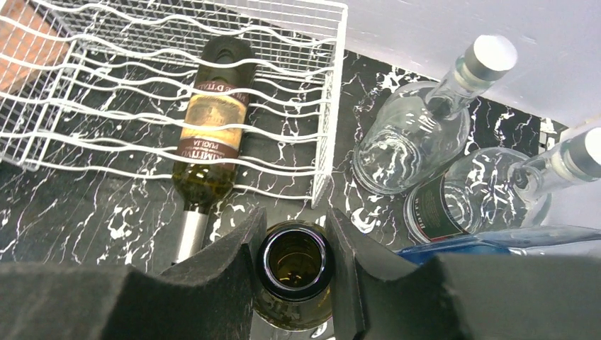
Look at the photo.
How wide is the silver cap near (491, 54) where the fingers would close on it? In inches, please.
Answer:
~1.3 in.
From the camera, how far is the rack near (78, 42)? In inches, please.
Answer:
~17.8 in.
